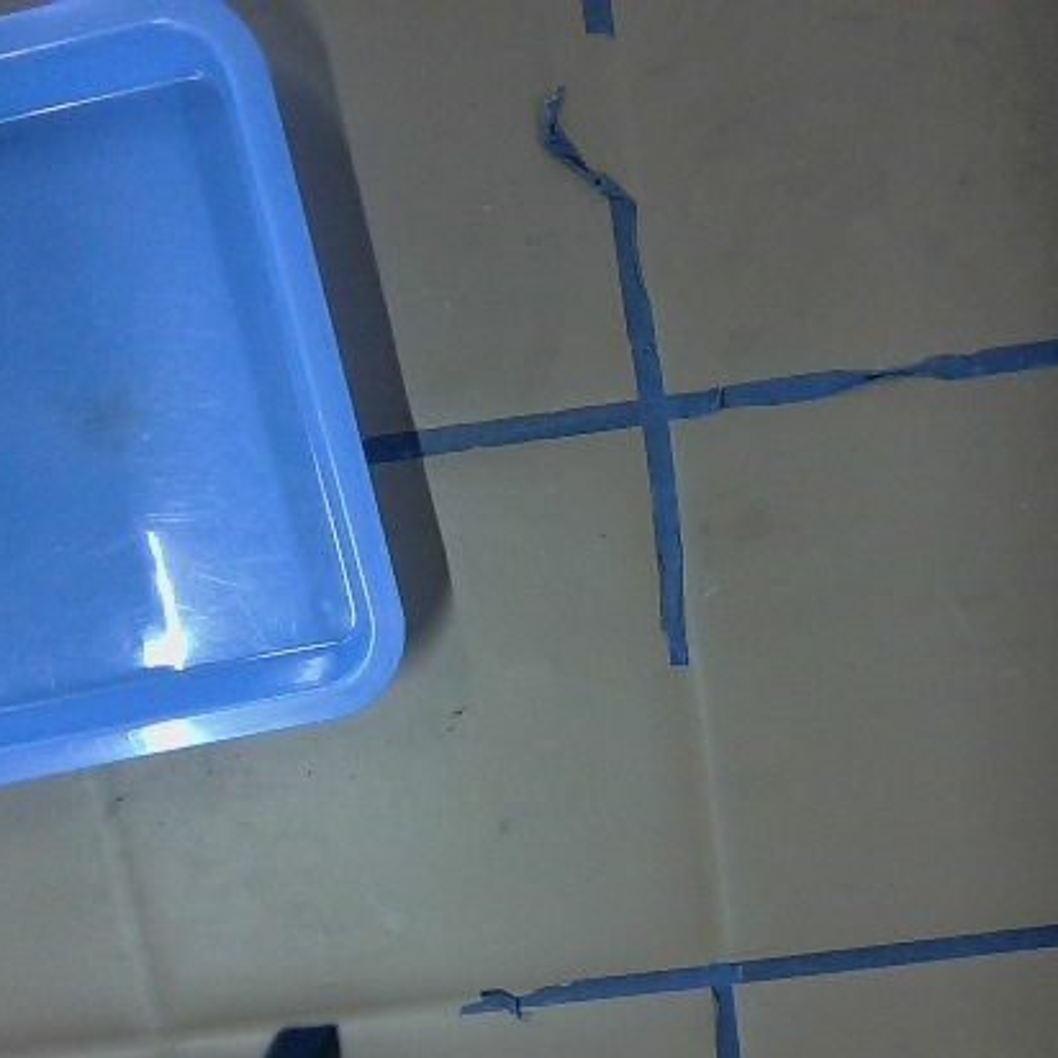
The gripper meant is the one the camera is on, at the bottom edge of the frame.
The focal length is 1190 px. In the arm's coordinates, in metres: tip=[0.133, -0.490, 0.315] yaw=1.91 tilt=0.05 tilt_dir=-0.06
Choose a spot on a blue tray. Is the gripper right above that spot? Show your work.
Blue tray: pixel (83, 527)
Spot straight below the gripper: (657, 638)
Offset right in the picture ≈ -0.226 m
Offset up in the picture ≈ 0.050 m
Picture right, in the arm's axes = (cos(yaw), sin(yaw)) = (cos(1.91), sin(1.91)) = (-0.333, 0.943)
Picture up, in the arm's axes = (-sin(yaw), cos(yaw)) = (-0.943, -0.333)
Move = offset right × picture right + offset up × picture up = -0.226 × (-0.333, 0.943) + 0.050 × (-0.943, -0.333) = (0.028, -0.230) m
New position = tip + move = (0.133, -0.490) + (0.028, -0.230) = (0.161, -0.720) m
Length of the move = √(0.028² + (-0.230)²) = 0.232 m
Lined up (within 0.02 m)? 0.232 ≥ 0.02, so no
